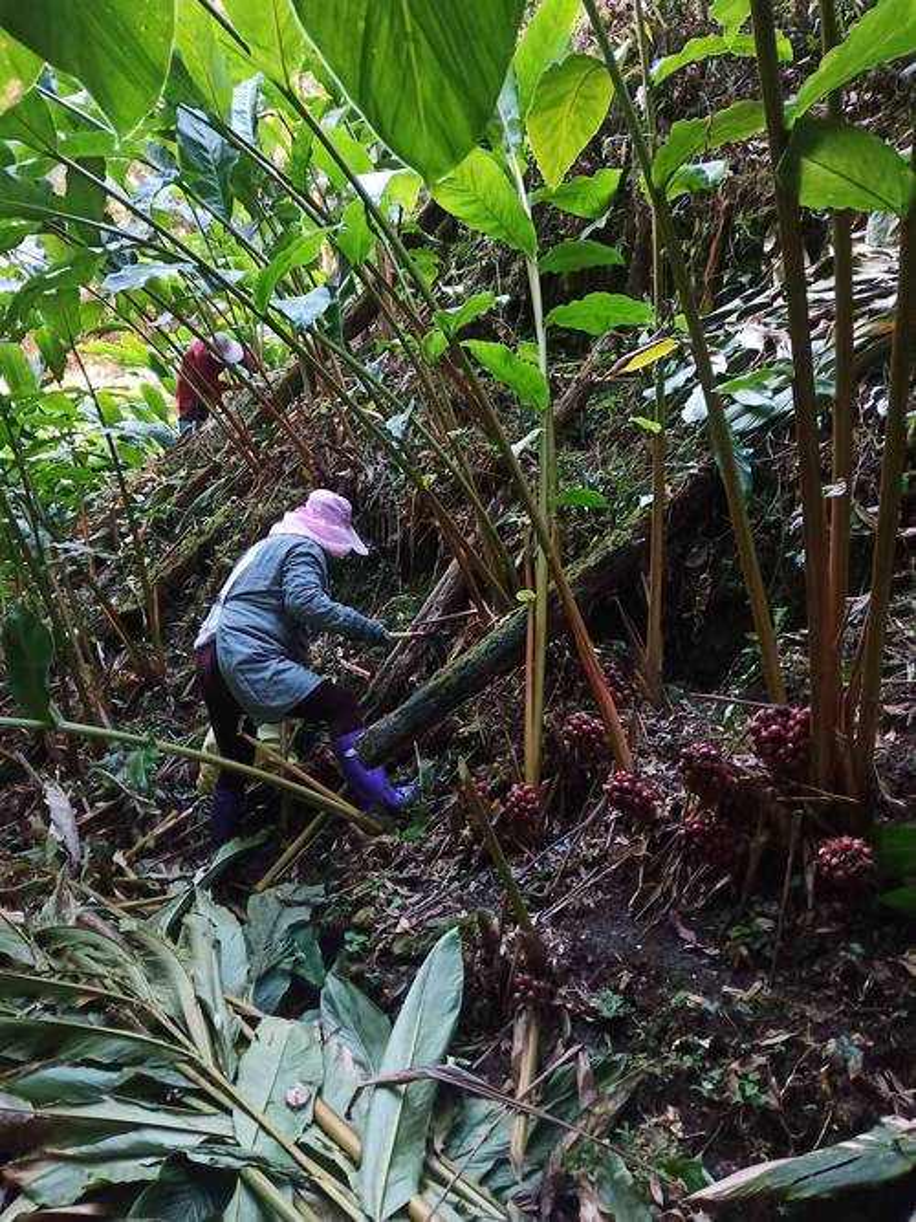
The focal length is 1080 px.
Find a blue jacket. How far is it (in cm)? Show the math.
Location: (281, 625)
Edges: (251, 717), (310, 541)
Span in the image = sqrt((310 - 251)**2 + (717 - 541)**2) = 186 px
True span ~ 76.6 cm
Depth = focal length * true span / span in the image = 1080 * 76.6 / 186 = 444.8 cm
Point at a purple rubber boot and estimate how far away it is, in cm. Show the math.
Location: (369, 777)
Edges: (334, 741), (396, 810)
Span in the image = sqrt((396 - 334)**2 + (810 - 741)**2) = 93 px
True span ~ 34.3 cm
Depth = focal length * true span / span in the image = 1080 * 34.3 / 93 = 398.3 cm
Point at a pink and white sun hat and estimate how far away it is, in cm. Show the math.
Location: (325, 524)
Edges: (290, 512), (367, 548)
Span in the image = sqrt((367 - 290)**2 + (548 - 512)**2) = 85 px
True span ~ 37.5 cm
Depth = focal length * true span / span in the image = 1080 * 37.5 / 85 = 476.5 cm
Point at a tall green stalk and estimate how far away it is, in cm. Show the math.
Location: (548, 515)
Edges: (504, 125), (537, 785)
Span in the image = sqrt((537 - 504)**2 + (785 - 125)**2) = 661 px
True span ~ 211.8 cm
Depth = focal length * true span / span in the image = 1080 * 211.8 / 661 = 346.1 cm
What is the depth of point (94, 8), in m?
1.90
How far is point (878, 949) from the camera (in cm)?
264.9
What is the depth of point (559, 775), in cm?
347.4
